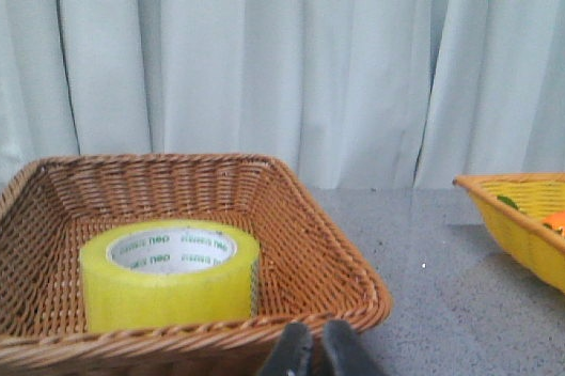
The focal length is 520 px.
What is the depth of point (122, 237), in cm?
35.2
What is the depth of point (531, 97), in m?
0.72
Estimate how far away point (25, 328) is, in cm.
33.3
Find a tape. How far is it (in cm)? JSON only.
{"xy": [204, 288], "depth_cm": 29.8}
